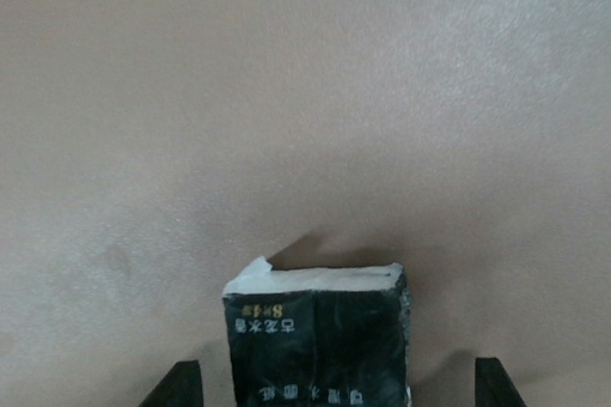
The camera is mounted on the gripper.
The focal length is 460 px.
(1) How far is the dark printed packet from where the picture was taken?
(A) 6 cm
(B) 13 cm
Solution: B
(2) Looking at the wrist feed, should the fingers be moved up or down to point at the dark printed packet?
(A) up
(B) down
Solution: A
